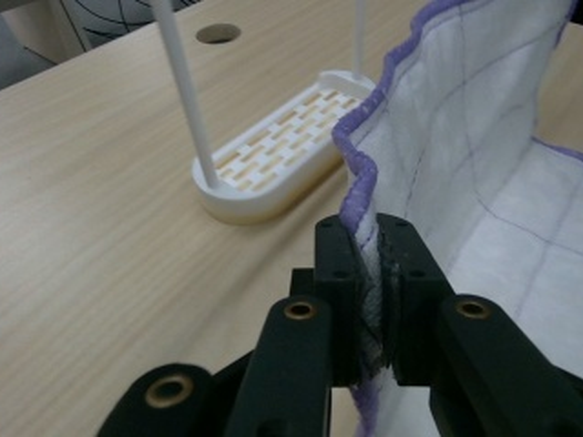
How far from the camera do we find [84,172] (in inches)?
11.99

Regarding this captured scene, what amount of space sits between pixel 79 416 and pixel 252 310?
3.61 inches

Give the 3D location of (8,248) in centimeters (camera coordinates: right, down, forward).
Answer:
(-17.5, 1.9, 26.3)

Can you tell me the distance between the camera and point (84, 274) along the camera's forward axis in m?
0.245

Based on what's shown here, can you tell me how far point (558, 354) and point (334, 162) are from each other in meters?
0.182

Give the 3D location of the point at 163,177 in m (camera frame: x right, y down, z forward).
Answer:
(-0.091, -0.029, 0.295)

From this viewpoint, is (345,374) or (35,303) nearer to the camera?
(345,374)

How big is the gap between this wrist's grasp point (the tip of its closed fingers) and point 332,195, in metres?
0.161

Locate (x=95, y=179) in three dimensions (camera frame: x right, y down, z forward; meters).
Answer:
(-0.140, -0.028, 0.299)

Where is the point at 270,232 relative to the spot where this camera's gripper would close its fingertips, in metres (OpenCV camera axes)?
(-0.033, 0.001, 0.143)

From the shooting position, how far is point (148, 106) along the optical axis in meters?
0.356

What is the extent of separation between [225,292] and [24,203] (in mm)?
165

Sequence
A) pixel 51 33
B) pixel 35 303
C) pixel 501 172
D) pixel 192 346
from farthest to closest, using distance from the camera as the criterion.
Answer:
pixel 51 33
pixel 501 172
pixel 35 303
pixel 192 346

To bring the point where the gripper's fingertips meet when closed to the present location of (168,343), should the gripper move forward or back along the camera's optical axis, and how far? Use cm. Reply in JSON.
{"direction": "forward", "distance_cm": 10.0}

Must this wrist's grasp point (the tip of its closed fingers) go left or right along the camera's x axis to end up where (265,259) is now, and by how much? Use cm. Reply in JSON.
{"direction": "left", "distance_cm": 3.6}

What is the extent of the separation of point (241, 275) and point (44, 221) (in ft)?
0.468

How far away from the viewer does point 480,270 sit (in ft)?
0.726

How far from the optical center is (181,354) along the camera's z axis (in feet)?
0.681

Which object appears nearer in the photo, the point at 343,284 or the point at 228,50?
the point at 343,284

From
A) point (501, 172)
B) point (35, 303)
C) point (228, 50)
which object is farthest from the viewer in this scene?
point (228, 50)

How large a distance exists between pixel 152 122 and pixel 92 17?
6.134ft

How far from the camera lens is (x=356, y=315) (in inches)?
3.10

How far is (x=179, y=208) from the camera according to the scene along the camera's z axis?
0.900 feet

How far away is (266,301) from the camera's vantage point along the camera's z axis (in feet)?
0.733

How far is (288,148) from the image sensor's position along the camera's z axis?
0.288m

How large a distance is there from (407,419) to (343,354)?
0.124 meters

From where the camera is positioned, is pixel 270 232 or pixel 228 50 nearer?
pixel 270 232
